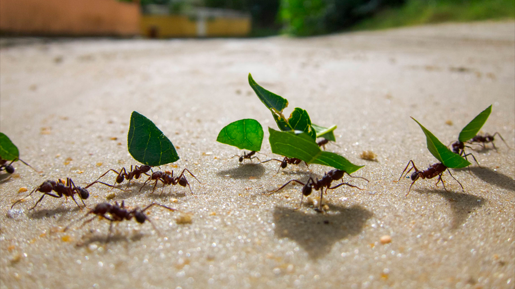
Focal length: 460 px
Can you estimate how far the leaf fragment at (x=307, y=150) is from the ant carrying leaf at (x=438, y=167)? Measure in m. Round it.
0.03 m
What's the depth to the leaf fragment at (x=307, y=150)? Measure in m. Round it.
0.08 m
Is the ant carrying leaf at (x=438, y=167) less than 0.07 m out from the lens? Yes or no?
No
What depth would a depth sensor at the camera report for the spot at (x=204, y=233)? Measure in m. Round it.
0.07 m
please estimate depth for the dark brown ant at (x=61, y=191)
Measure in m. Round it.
0.08 m
